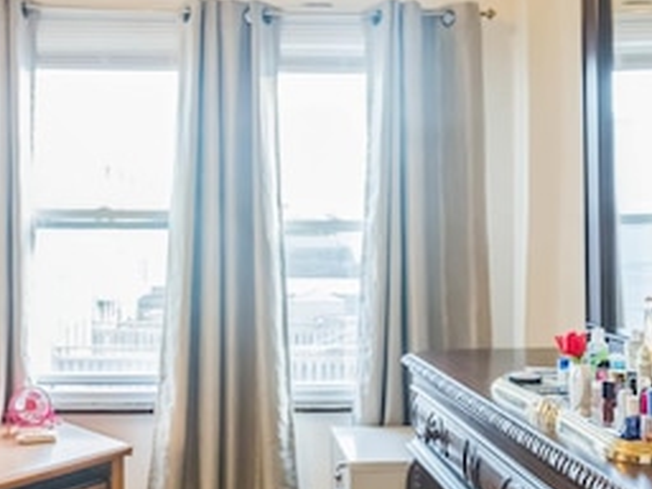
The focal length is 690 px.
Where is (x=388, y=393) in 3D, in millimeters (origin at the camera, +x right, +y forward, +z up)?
(209, 2475, -529)

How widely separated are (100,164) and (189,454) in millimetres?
1114

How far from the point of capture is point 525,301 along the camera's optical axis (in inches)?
100

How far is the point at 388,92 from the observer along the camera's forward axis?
250 centimetres

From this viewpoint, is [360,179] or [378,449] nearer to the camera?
[378,449]

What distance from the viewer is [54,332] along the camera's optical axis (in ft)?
8.23

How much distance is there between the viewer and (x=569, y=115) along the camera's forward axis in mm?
2252

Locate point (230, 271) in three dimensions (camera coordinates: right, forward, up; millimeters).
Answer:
(-345, 2400, -95)

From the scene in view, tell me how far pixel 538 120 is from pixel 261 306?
3.76 feet

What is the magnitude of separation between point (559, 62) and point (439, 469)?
53.4 inches

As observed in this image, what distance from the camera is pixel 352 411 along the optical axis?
2.58m

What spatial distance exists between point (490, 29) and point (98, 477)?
82.3 inches

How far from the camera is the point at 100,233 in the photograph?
252cm

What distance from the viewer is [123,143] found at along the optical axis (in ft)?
8.26

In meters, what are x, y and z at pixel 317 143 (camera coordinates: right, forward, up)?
(-0.05, 2.62, 0.38)

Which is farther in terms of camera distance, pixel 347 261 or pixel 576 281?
pixel 347 261

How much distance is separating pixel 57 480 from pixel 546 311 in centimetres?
169

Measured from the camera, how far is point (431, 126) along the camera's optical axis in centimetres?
254

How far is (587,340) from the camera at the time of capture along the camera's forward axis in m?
1.58

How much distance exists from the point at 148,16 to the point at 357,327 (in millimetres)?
1368
